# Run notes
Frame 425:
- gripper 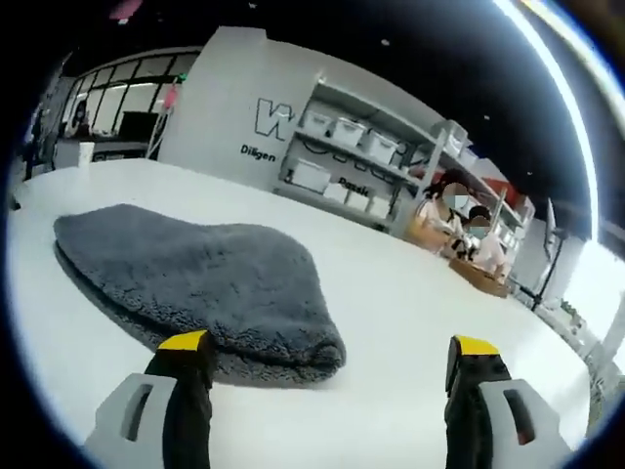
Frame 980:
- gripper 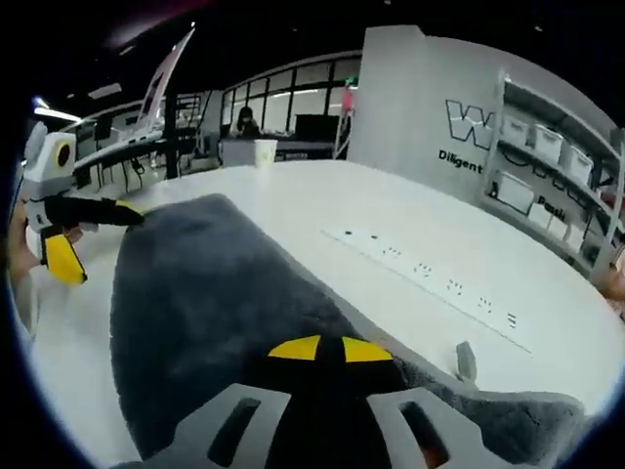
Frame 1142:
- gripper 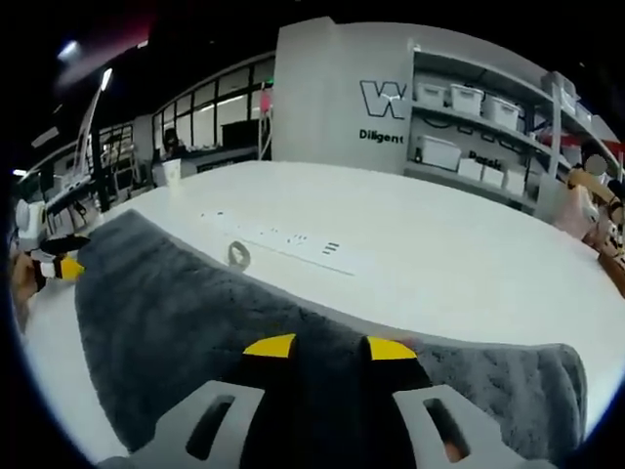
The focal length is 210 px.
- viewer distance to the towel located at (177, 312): 11 centimetres
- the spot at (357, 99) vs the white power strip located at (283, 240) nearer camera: the white power strip located at (283, 240)
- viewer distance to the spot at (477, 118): 109 centimetres
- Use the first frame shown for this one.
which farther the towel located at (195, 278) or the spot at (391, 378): the spot at (391, 378)
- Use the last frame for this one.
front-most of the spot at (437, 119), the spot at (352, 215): the spot at (352, 215)
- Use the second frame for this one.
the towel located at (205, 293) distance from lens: 13 centimetres
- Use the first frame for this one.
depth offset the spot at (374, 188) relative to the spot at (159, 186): 223 centimetres
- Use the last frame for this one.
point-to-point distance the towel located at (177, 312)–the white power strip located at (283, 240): 15 centimetres
